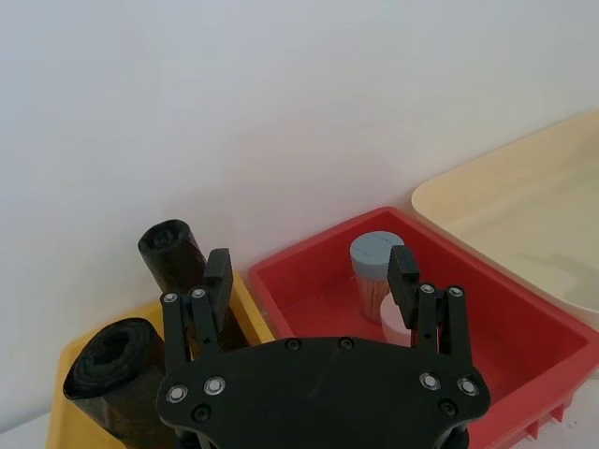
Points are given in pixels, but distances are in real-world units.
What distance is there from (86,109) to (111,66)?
4.0 centimetres

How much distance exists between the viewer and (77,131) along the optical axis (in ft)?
0.977

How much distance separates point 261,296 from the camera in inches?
14.07

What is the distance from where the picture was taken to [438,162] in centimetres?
45.6

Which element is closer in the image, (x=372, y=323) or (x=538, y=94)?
(x=372, y=323)

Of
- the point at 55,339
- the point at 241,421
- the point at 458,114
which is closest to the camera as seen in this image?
the point at 241,421

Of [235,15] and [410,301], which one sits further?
[235,15]

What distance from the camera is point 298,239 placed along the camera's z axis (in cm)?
42.7

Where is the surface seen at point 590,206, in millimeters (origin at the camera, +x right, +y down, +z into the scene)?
(381, -25, 477)

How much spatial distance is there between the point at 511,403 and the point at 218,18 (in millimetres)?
345

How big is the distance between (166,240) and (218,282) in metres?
0.150

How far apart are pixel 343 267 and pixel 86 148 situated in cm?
29.0

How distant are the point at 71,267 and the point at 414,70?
398mm

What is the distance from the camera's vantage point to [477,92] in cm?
43.3

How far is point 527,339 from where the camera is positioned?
0.289m

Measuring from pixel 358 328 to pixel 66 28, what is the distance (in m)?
0.359

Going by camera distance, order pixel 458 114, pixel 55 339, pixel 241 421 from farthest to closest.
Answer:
1. pixel 458 114
2. pixel 55 339
3. pixel 241 421

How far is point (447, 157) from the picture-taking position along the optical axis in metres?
0.458

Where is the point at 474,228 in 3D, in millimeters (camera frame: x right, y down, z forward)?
(232, 4, 482)

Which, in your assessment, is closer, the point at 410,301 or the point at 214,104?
the point at 410,301

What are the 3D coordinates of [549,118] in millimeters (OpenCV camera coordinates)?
(343, -147, 497)

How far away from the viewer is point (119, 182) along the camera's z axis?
32.9 centimetres

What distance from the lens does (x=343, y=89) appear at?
0.366 metres
